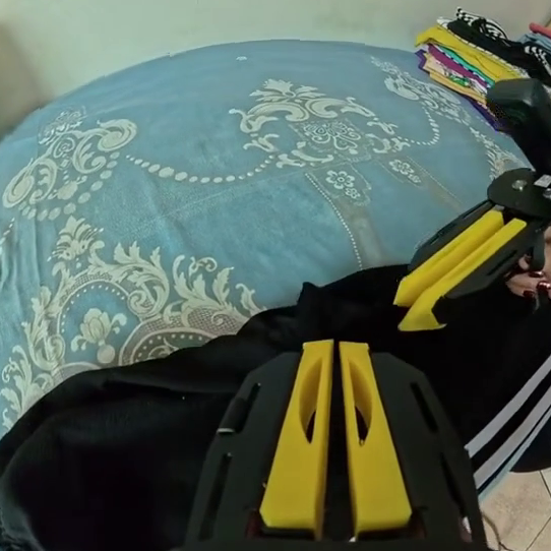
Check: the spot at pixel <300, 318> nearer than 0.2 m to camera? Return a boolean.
False
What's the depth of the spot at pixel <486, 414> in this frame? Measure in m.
0.238 m.
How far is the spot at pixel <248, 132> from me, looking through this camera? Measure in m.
0.497 m.
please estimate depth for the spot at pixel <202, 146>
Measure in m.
0.470 m.
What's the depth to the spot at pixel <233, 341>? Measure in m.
0.275 m.
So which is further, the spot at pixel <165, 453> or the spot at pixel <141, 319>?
The spot at pixel <141, 319>.
